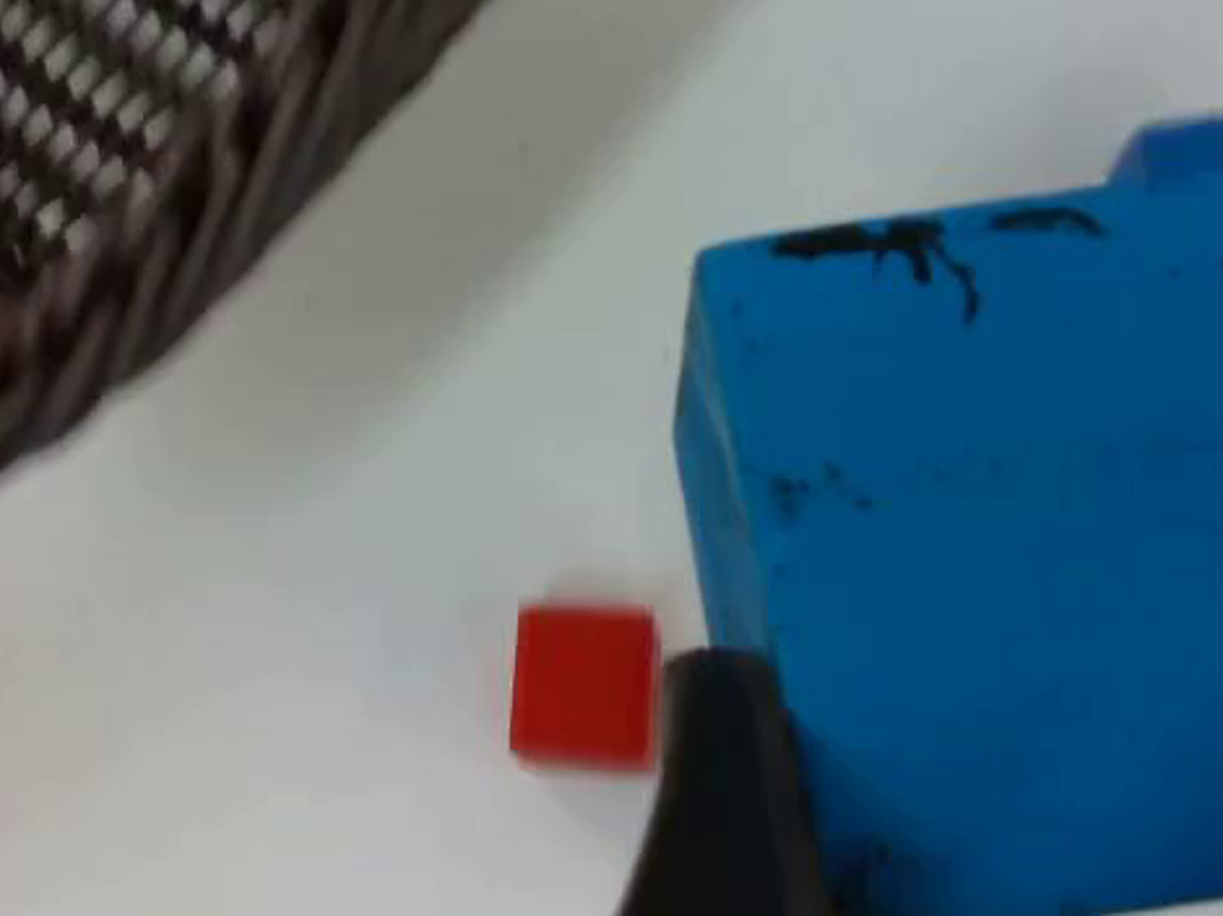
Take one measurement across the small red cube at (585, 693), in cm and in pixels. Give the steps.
Real size ~ 3.2 cm
Endpoints: (581, 766), (590, 607)
Size in the image = sqrt((590 - 581)**2 + (766 - 607)**2) = 159 px
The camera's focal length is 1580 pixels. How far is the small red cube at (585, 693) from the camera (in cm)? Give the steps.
Depth = focal length * real size / size in the image = 1580 * 3.2 / 159 = 31.8 cm
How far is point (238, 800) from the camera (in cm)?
35.0
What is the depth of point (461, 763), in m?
0.35
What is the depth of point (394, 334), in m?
0.39
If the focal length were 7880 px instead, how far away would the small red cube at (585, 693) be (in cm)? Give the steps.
Depth = focal length * real size / size in the image = 7880 * 3.2 / 159 = 158.6 cm
